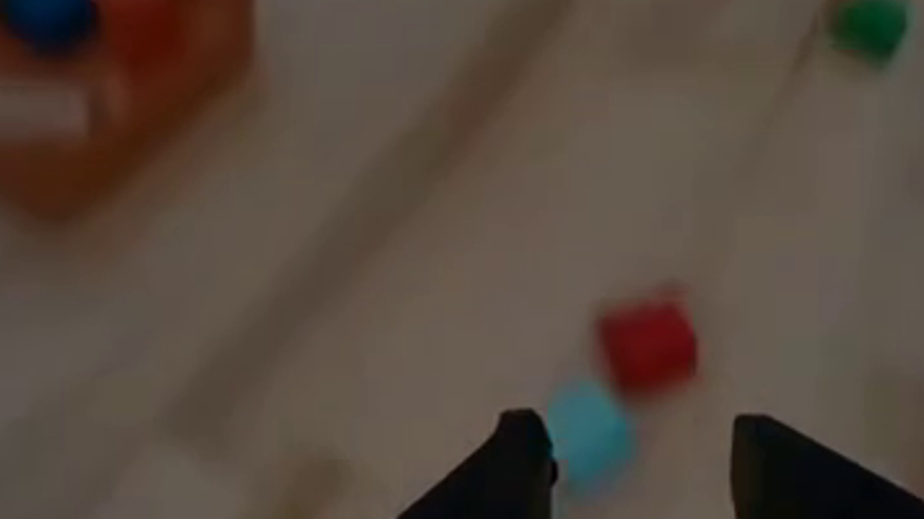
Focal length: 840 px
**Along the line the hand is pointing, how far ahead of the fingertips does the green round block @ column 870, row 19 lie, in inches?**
Close to 15.2 inches.

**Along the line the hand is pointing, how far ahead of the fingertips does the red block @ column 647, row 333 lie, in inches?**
Close to 8.4 inches.

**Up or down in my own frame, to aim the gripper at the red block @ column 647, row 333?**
In the tool frame, the vertical direction toward the red block @ column 647, row 333 is down.

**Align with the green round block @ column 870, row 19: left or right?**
Hmm, right.

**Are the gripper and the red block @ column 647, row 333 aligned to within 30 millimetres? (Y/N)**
N

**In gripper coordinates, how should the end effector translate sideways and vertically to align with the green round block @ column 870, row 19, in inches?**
It's 5.9 inches right and 2.0 inches up in the gripper's frame.

